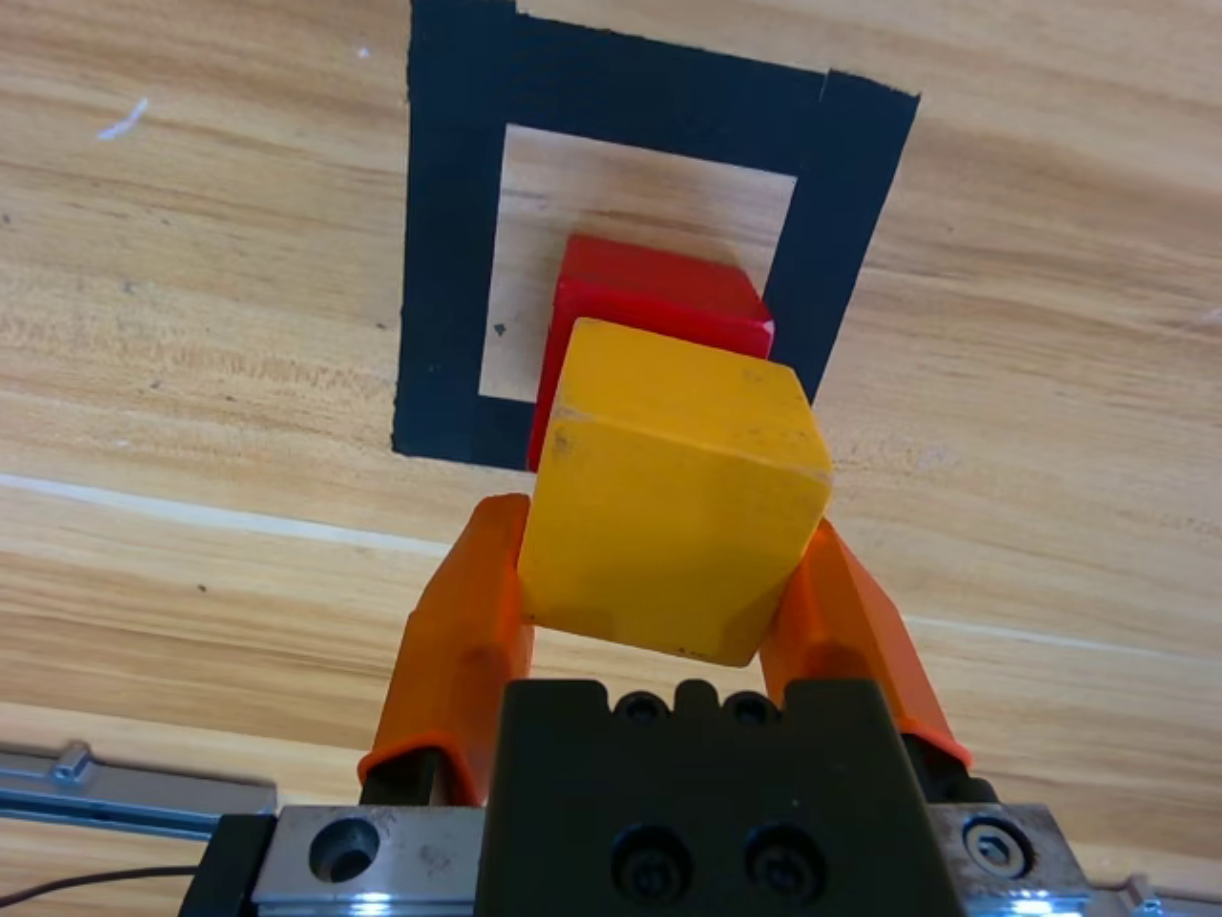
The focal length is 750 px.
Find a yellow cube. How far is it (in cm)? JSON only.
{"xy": [684, 482], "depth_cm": 11.0}
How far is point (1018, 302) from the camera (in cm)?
17.1
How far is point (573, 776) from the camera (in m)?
0.071
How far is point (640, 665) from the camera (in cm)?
23.0
